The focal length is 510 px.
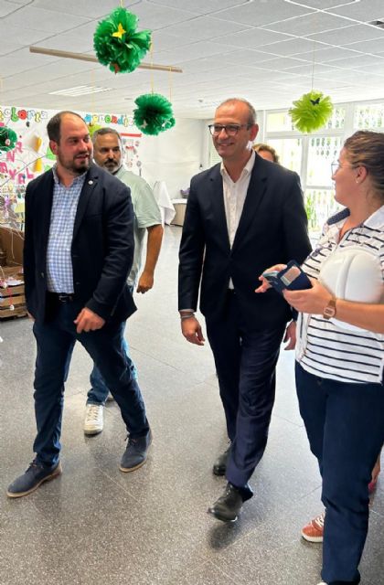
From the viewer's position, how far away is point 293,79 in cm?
761

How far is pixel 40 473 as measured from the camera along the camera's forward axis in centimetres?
234

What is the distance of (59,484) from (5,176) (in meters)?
10.2

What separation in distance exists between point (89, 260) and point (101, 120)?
38.1 ft

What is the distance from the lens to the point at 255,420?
2.10m

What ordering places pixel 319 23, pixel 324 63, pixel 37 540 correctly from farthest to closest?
pixel 324 63 → pixel 319 23 → pixel 37 540

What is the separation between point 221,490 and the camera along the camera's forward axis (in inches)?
91.8

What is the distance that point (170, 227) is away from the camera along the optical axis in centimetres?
1307

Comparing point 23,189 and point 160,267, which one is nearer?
point 160,267

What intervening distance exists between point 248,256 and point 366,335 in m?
0.71

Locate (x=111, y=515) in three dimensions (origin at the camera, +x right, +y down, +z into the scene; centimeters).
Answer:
(-34, 95, 215)

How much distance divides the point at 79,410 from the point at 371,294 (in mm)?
2188

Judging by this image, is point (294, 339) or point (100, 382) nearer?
point (294, 339)

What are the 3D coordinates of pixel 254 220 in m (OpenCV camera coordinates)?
(0.25, -0.29, 2.01)

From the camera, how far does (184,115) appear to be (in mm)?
13477

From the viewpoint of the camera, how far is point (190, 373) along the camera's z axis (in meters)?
3.70

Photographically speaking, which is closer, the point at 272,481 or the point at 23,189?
the point at 272,481

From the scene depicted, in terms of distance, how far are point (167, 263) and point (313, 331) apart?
6.56 m

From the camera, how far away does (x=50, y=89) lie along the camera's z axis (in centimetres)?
882

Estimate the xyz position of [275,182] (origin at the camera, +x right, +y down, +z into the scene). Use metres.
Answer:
(0.34, -0.44, 2.03)

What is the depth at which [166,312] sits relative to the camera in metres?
5.38

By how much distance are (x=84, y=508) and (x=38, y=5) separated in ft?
12.9

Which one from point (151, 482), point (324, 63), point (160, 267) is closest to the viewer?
point (151, 482)
